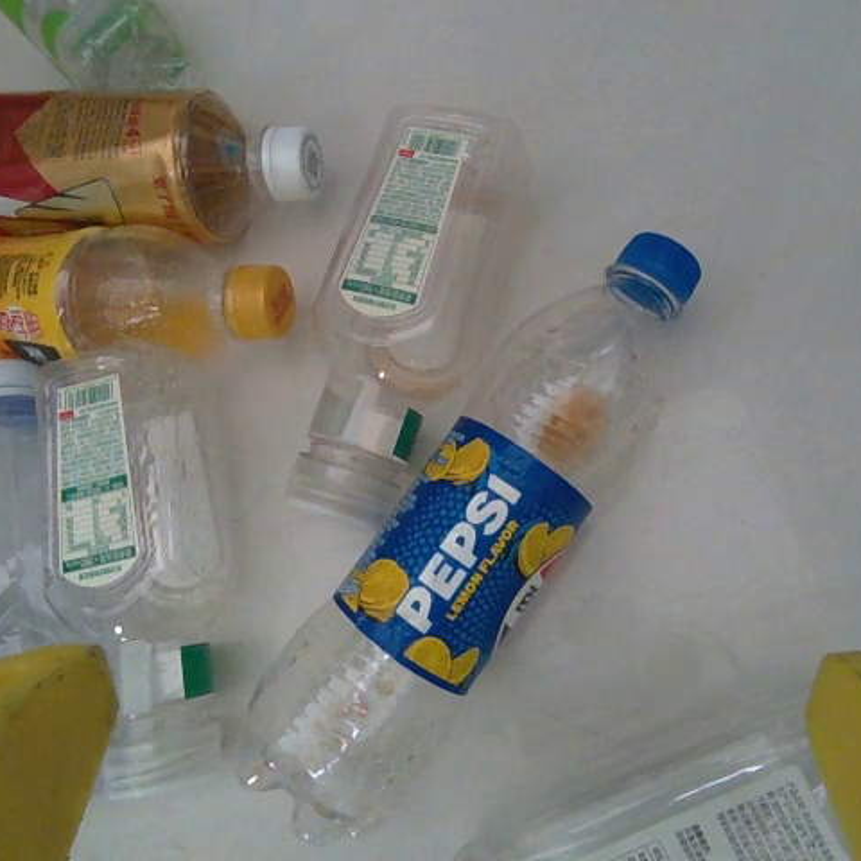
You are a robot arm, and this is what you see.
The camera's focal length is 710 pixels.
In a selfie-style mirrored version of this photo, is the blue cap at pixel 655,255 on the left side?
yes
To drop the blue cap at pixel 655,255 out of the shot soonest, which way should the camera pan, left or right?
left
